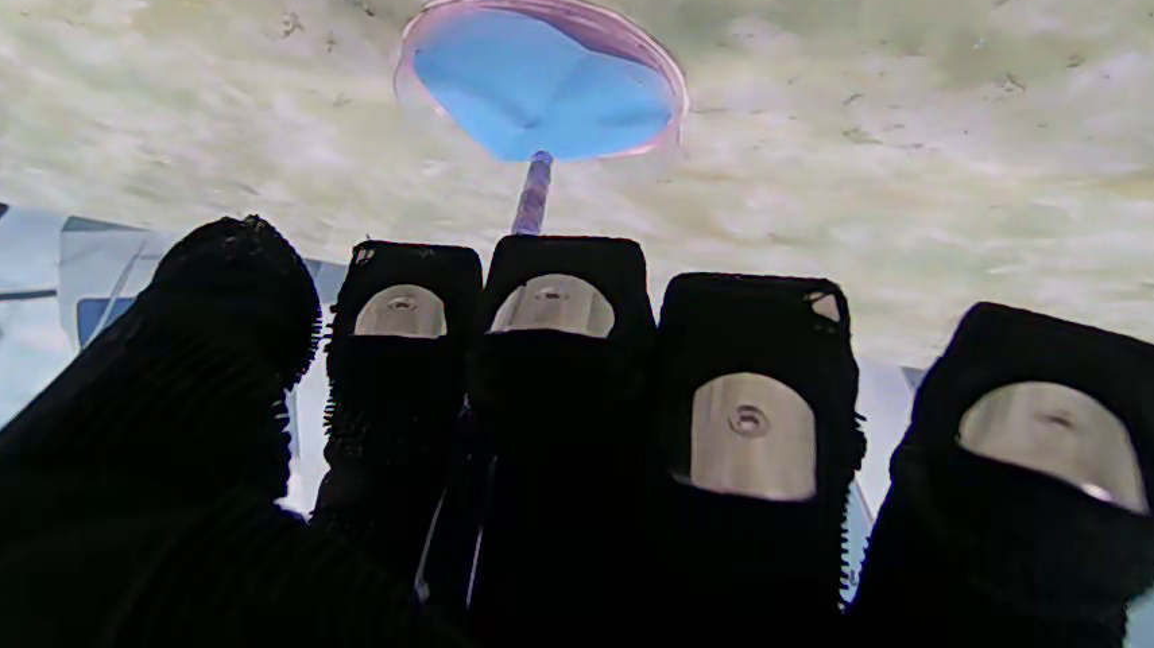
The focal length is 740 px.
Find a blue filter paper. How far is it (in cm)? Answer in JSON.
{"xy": [538, 94], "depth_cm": 21.7}
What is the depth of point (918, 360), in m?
0.355
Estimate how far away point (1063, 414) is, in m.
0.066
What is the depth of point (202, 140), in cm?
29.3
